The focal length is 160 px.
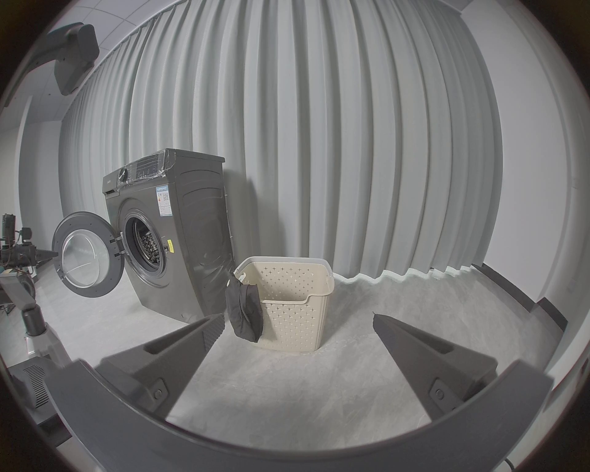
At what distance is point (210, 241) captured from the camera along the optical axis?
2.391 ft

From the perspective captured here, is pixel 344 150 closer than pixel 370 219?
Yes

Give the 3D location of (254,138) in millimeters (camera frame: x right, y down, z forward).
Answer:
(-250, -587, 855)

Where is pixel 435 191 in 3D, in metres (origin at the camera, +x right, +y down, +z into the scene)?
(0.954, -0.298, 0.852)

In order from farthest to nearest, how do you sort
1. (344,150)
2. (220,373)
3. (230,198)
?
1. (230,198)
2. (344,150)
3. (220,373)

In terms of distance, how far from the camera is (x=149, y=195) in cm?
47.1

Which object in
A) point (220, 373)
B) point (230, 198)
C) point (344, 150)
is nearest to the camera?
point (220, 373)

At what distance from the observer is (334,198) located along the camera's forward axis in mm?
958

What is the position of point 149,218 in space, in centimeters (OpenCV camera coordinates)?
(-60.8, -7.3, 51.6)

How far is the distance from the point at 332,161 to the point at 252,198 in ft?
1.816

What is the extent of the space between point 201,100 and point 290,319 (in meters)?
1.359

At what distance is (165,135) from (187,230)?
38.60 inches

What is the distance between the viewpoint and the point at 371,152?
2.809ft

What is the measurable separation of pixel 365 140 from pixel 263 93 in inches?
26.74

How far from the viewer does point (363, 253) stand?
3.548 feet

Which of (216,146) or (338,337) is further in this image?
(216,146)

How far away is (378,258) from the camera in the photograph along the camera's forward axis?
1.039 metres

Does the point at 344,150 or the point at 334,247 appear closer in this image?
the point at 344,150

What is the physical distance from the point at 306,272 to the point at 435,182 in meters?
1.039

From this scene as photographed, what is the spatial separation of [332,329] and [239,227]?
2.808ft

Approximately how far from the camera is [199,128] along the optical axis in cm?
82.9

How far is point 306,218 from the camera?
1.038 m

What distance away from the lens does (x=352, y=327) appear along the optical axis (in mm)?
732
